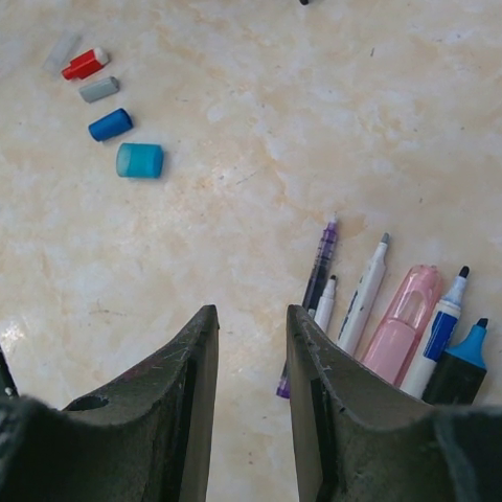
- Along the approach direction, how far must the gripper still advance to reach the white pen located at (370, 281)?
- 86 mm in the pointing direction.
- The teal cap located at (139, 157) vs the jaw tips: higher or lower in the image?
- The teal cap located at (139, 157) is higher in the image.
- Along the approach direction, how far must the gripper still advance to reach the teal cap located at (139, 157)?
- 192 mm in the pointing direction.
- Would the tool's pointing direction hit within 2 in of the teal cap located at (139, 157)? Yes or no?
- No
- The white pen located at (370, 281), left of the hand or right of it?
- Right.
